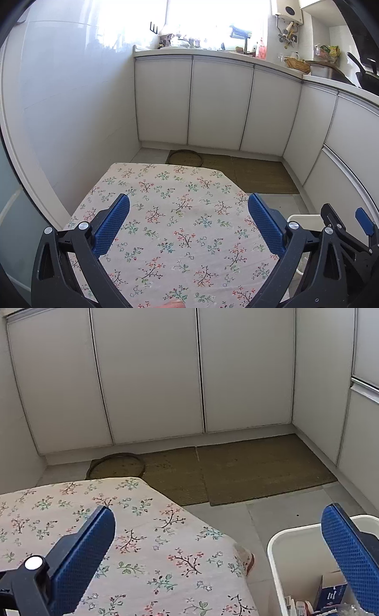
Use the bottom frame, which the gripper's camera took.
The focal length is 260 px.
10 inches — is the bin at pixel (x=312, y=537) closer than that to the camera? Answer: no
How much depth separates point (x=287, y=605) from point (x=256, y=556)? In inches, please. Just the number. Answer: 10.5
Tell me how far into the scene the blue-and-white small carton at pixel (x=331, y=593) sits, measured from the camera. In inches, please. Just the number. Answer: 16.7
